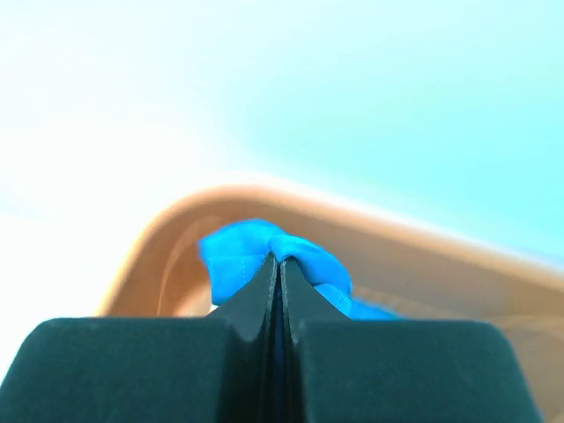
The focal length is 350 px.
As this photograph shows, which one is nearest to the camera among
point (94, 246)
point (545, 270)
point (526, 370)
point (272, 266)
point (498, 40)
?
point (272, 266)

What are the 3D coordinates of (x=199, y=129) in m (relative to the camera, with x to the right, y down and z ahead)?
(-0.072, -0.075, 0.301)

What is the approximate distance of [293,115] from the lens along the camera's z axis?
0.288 meters

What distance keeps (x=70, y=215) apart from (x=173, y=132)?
0.465 feet

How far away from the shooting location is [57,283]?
364mm

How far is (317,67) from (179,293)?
0.215m

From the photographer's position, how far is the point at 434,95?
0.270 metres

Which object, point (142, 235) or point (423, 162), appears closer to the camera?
point (142, 235)

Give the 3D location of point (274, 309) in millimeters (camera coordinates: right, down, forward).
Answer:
(-2, 23, 86)

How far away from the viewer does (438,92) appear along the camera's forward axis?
0.269 meters

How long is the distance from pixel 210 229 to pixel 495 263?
0.235 metres

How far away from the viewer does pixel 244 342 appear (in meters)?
0.041

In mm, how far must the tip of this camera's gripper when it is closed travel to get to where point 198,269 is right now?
160

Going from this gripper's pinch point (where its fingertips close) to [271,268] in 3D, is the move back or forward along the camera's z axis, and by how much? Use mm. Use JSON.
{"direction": "back", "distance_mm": 26}

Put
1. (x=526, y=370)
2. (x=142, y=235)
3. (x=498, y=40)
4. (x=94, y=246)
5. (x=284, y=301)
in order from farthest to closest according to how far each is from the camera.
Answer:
(x=94, y=246), (x=526, y=370), (x=498, y=40), (x=142, y=235), (x=284, y=301)

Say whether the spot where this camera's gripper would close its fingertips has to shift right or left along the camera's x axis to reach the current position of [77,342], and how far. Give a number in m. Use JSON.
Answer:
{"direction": "left", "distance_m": 0.018}

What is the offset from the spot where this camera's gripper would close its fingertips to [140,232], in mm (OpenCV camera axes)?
(-93, -8, 80)

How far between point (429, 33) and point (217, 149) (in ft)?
0.632

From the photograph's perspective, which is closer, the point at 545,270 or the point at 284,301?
the point at 284,301

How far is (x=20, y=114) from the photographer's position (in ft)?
1.013

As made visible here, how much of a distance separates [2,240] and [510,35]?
0.520m

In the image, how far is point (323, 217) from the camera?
0.893 ft

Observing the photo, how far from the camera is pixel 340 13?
0.263 m

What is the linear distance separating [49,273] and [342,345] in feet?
1.396

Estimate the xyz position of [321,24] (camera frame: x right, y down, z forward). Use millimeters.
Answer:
(30, -148, 266)

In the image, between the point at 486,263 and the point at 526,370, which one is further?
the point at 526,370

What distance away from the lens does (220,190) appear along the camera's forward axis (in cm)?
26.8
